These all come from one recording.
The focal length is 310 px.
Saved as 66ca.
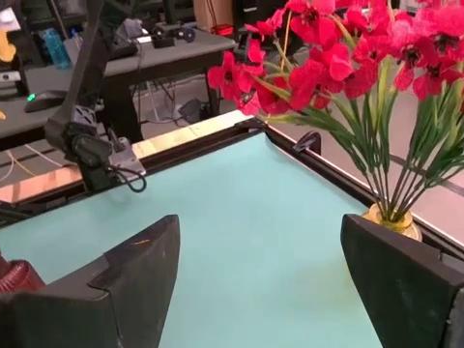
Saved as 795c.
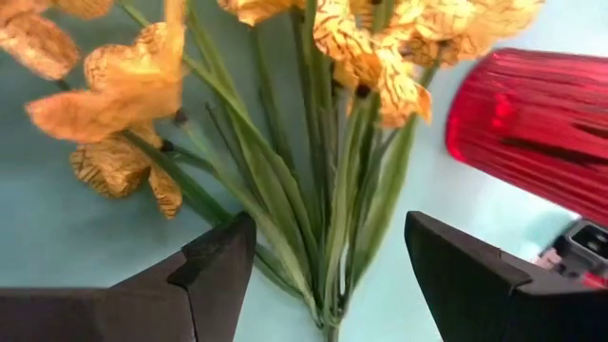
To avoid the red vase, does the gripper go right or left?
Left
